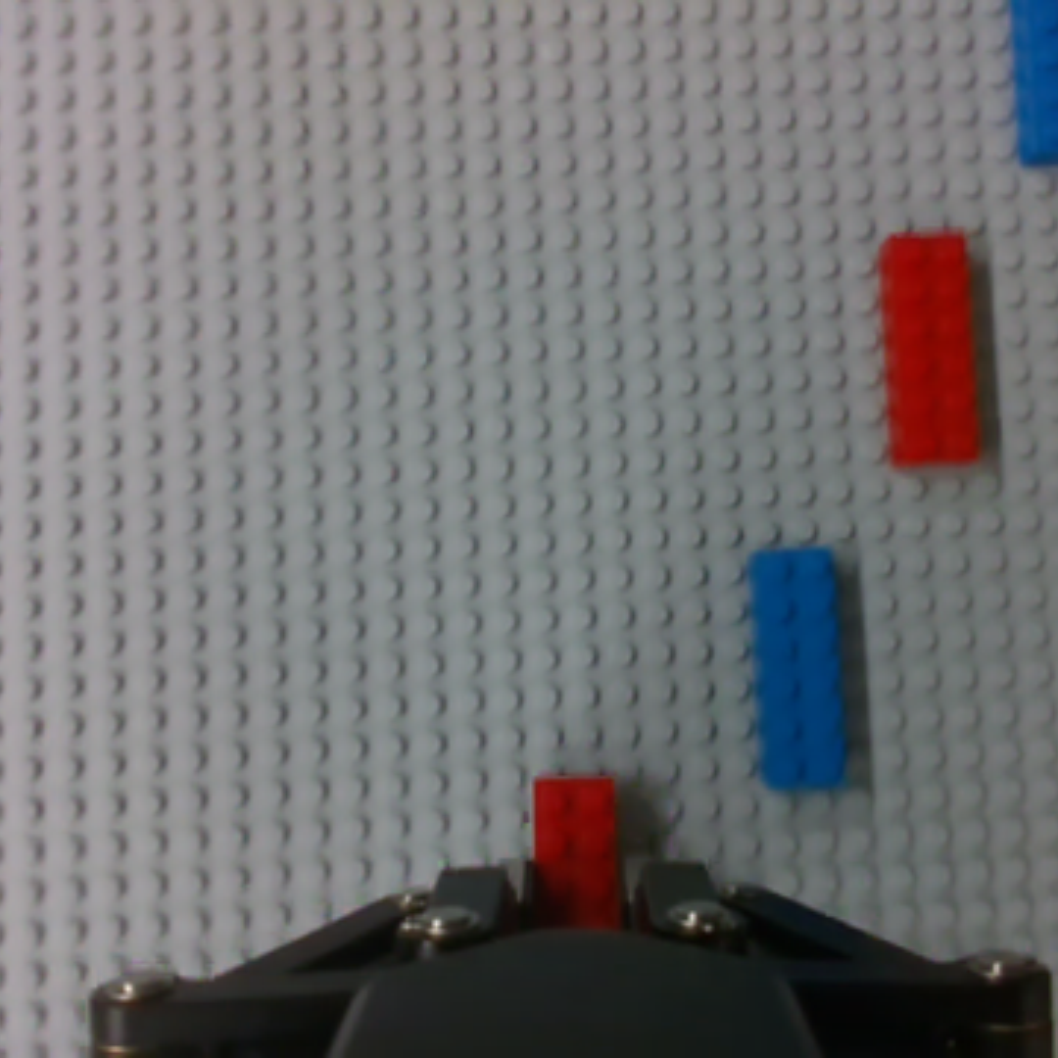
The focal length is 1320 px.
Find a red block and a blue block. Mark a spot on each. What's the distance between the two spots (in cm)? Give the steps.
Red block: pixel (921, 260), depth: about 27.3 cm
Blue block: pixel (789, 574), depth: about 26.8 cm
Difference in the image plane: about 7.0 cm
Depth difference = 27.3 - 26.8 = 0.5 cm
Distance = sqrt(difference in the image plane^2 + depth difference^2) = sqrt(7.0^2 + 0.5^2) = 7.0 cm
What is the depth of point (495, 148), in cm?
28.1
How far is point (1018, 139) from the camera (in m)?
0.284
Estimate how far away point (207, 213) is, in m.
0.274
